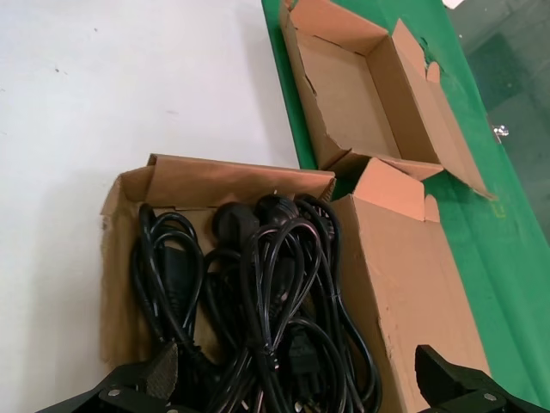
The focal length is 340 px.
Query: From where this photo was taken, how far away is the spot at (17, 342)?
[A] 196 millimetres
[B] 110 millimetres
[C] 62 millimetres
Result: A
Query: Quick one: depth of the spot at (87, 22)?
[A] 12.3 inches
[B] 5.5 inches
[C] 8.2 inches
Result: A
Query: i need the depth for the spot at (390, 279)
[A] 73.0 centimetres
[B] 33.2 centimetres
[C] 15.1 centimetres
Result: B
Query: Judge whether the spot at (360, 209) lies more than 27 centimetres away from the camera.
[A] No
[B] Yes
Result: B
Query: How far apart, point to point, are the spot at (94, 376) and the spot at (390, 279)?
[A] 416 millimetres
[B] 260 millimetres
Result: B
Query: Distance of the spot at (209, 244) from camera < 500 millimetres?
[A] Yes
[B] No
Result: A
